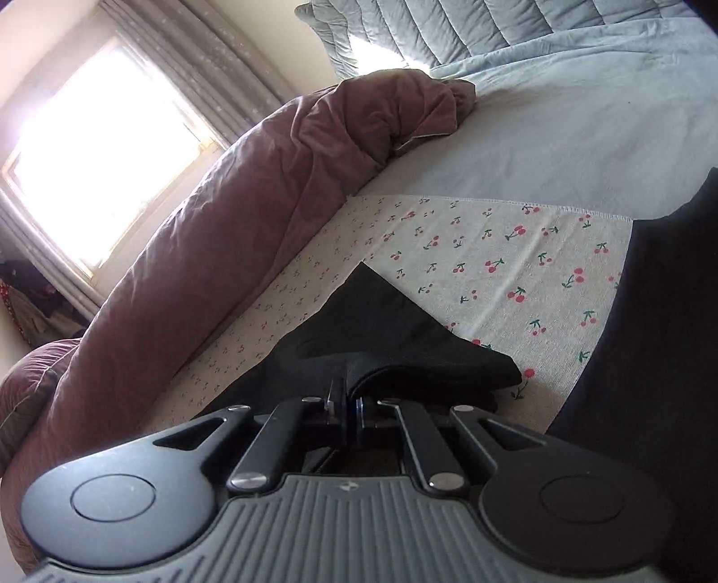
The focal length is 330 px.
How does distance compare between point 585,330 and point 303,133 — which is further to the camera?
point 303,133

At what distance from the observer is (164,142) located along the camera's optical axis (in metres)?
1.882

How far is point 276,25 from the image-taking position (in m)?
1.532

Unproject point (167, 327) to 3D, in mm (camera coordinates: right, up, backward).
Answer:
(-278, -34, -459)

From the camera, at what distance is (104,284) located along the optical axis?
198.3 centimetres

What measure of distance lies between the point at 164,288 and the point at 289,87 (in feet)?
7.222

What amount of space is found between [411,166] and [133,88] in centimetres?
244.6

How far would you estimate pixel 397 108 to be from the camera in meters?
0.509

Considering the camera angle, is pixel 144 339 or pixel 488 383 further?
pixel 144 339

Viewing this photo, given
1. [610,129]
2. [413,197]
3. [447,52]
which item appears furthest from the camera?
[447,52]

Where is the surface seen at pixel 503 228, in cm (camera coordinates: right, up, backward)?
(12.3, 6.1, -24.2)

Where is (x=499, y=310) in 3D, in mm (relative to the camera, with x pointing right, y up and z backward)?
(93, -3, -193)

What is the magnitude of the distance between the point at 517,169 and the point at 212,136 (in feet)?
7.292

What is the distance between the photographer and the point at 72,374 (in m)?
0.413

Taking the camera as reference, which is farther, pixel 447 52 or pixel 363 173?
pixel 447 52

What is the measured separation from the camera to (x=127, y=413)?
438 millimetres

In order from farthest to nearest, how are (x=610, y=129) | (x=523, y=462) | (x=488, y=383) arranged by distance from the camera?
(x=610, y=129)
(x=488, y=383)
(x=523, y=462)

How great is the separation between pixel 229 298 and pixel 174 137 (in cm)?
208.8

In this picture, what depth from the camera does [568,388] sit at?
13.0cm

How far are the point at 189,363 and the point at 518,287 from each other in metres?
0.493

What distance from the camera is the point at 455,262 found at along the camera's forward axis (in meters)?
0.254

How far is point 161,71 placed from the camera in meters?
1.616

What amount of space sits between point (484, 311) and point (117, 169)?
254.7 cm
